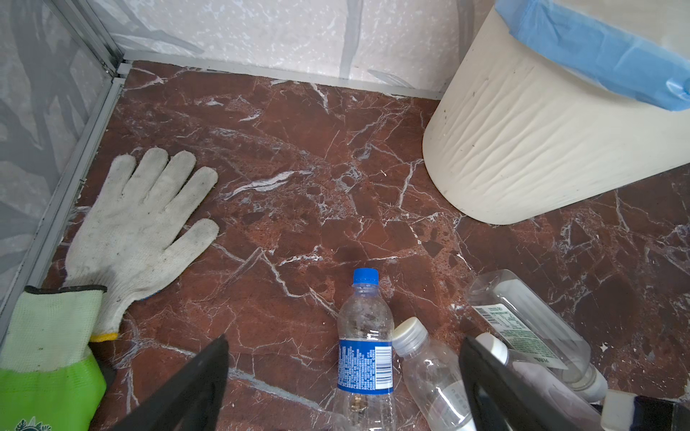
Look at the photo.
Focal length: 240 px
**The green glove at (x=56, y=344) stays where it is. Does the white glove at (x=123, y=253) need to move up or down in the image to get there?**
Down.

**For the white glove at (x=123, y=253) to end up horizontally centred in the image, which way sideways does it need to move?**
Right.

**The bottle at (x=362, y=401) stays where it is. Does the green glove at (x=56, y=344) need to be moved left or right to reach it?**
Right.

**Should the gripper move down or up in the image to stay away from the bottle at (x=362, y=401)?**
Up.

